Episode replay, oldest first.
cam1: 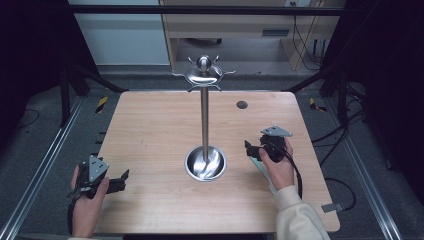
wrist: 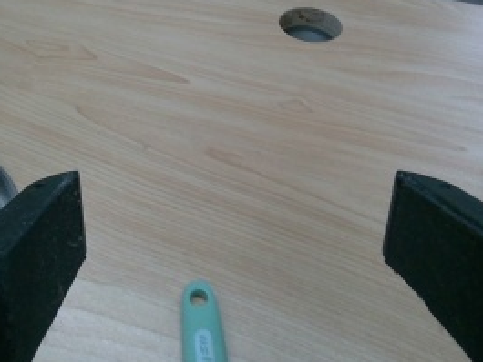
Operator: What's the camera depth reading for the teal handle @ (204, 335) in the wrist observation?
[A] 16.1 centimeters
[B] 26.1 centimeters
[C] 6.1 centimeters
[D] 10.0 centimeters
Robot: [A]
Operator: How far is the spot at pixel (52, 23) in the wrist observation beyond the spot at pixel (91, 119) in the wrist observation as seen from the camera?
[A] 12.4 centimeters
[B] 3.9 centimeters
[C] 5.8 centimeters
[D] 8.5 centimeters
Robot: [C]
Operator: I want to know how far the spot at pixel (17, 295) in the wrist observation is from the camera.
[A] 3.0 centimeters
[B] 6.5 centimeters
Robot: [B]
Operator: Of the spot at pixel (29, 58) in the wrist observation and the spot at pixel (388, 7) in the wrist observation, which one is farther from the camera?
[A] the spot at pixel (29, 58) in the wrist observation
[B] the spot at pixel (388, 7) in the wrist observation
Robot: [B]
